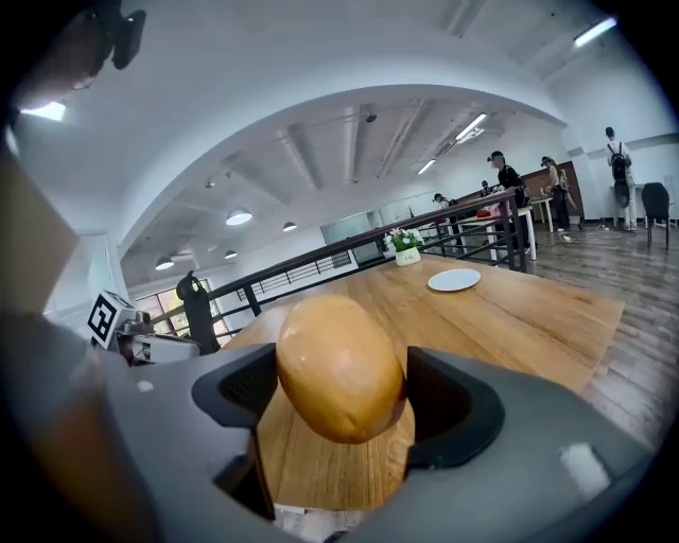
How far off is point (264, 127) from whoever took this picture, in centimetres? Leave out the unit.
100.1
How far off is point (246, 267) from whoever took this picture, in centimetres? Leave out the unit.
627.4
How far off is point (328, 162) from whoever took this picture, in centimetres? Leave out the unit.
455.3
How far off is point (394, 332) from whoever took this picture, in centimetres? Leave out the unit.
31.2
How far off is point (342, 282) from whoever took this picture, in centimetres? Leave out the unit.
88.7
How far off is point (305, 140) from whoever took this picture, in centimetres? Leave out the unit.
319.0
